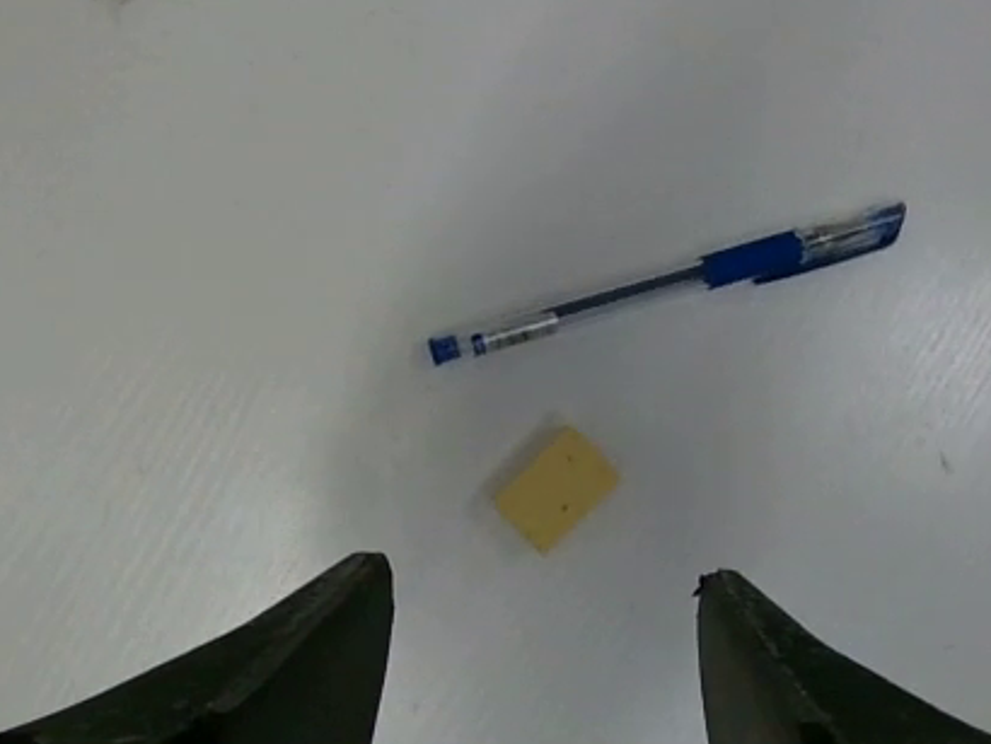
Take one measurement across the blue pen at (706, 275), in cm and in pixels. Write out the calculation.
True size ≈ 14.7 cm
Endpoints: (431, 349), (903, 223)
Size in the image = √((903 - 431)² + (349 - 223)²) = 489 px
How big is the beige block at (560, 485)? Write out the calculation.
True size ≈ 3.1 cm
Endpoints: (517, 529), (595, 450)
Size in the image = √((595 - 517)² + (529 - 450)²) = 111 px
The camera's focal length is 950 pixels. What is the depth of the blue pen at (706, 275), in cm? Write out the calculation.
Distance = focal length × true size / size in the image = 950 × 14.7 / 489 = 28.6 cm
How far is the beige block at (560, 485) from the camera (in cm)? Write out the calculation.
Distance = focal length × true size / size in the image = 950 × 3.1 / 111 = 26.5 cm
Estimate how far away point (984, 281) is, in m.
0.30
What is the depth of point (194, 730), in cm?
8.0
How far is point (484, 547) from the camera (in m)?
0.28
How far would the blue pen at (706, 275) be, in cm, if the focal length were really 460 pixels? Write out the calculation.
Distance = focal length × true size / size in the image = 460 × 14.7 / 489 = 13.8 cm
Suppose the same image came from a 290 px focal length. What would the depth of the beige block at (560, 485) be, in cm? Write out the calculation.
Distance = focal length × true size / size in the image = 290 × 3.1 / 111 = 8.1 cm
